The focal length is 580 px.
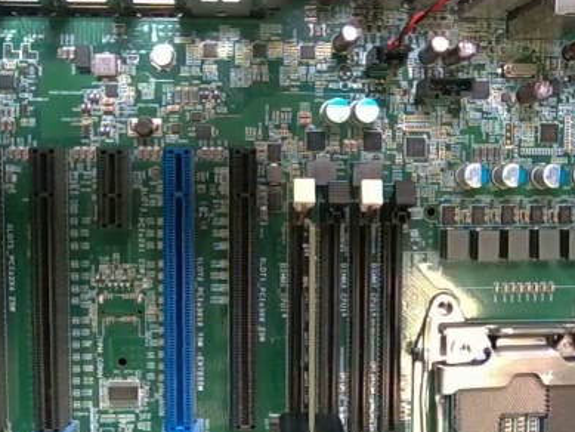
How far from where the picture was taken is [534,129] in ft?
0.657

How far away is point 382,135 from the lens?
19.5 centimetres

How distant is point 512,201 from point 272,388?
10.3cm

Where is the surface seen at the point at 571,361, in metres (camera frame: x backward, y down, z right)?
(-0.201, 0.050, 0.097)

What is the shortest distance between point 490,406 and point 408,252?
0.196 feet

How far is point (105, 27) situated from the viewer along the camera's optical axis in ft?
0.606

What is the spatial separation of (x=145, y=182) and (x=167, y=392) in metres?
0.068

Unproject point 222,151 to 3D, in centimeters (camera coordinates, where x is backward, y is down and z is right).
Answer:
(-19.1, -2.1, -2.1)

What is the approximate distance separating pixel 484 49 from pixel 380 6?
0.126 ft

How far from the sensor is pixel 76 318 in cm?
18.8

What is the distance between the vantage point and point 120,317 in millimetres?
190

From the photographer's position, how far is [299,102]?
0.192 m

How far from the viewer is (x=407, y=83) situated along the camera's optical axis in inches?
7.69

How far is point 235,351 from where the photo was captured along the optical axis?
0.629ft

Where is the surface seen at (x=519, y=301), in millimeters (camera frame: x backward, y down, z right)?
(-202, 29, 80)

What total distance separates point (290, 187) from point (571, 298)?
0.105 metres

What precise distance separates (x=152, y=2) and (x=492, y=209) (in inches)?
5.13

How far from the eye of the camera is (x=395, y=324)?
0.196 meters
